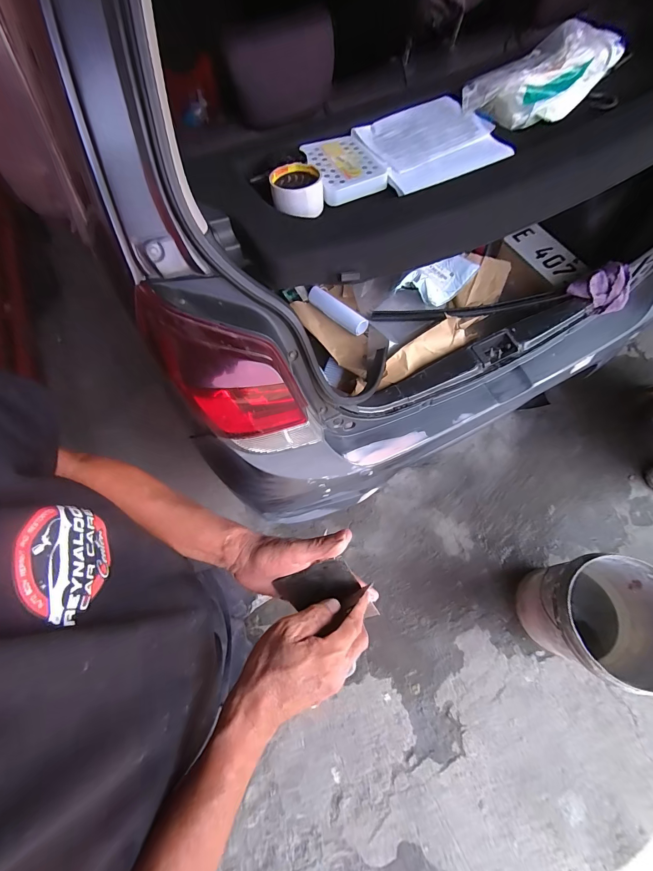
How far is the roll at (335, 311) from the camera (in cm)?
100.5
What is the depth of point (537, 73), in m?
0.587
